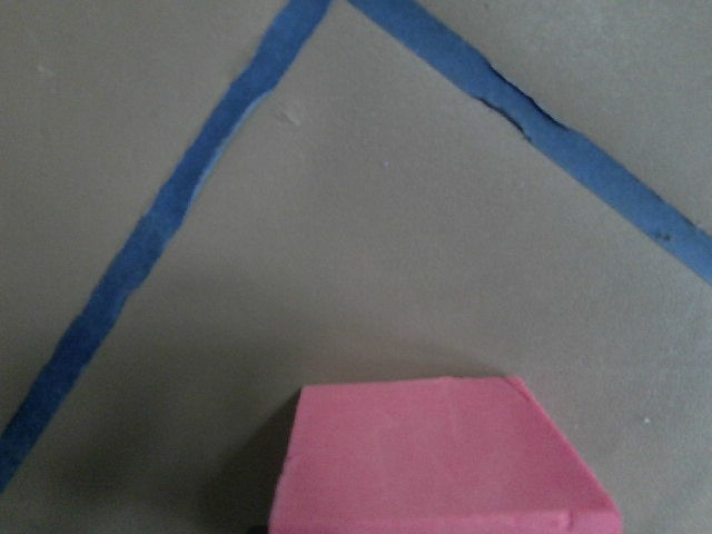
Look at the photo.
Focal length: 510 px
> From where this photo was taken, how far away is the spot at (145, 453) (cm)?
It's about 15.1 centimeters away.
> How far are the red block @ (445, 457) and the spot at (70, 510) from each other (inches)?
Around 4.7 inches, point to point.
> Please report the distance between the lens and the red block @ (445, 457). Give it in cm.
About 11.0 centimeters.
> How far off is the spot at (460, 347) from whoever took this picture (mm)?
Roughly 146 millimeters.
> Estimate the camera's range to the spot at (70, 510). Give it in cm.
About 15.4 centimeters.
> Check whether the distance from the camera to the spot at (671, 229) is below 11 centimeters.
No.
